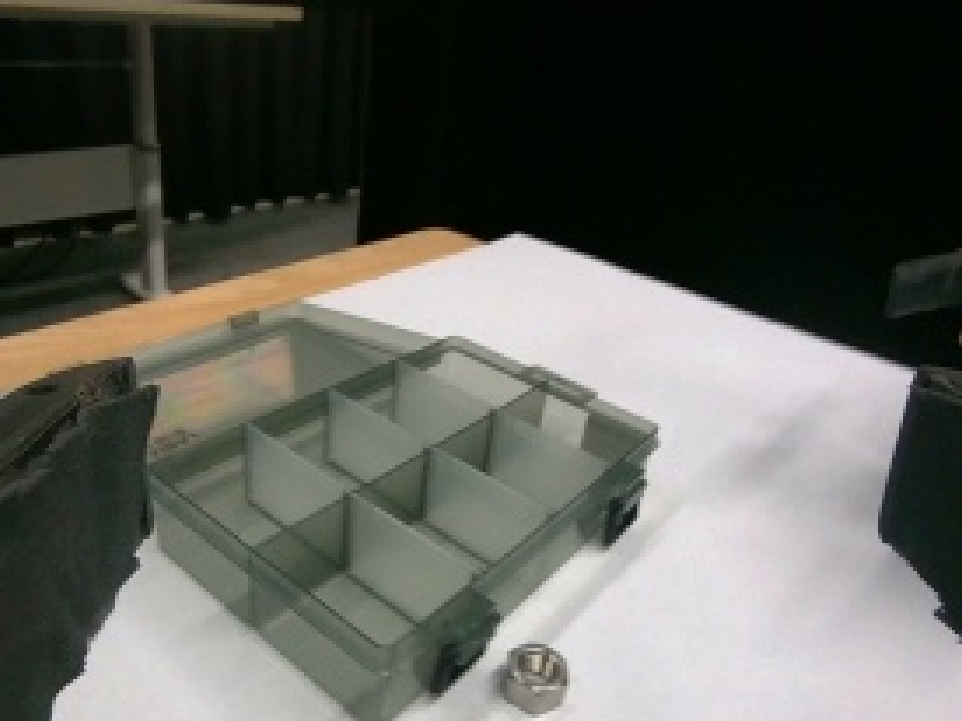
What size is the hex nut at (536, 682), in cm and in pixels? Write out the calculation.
True size ≈ 2.3 cm
Opposite edges: (536, 645), (536, 715)
Apparent size = 715 − 645 = 70 px
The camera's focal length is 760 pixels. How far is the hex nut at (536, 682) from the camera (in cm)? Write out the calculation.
Depth = focal length × true size / apparent size = 760 × 2.3 / 70 = 25.0 cm
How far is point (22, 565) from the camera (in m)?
0.066
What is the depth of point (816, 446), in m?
0.452
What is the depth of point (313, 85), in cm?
267.7
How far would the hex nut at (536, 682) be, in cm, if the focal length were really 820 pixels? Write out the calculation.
Depth = focal length × true size / apparent size = 820 × 2.3 / 70 = 26.9 cm
